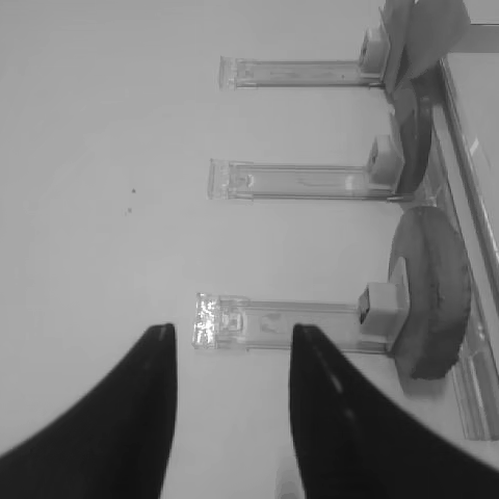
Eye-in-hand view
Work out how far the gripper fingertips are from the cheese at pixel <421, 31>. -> around 39.3 centimeters
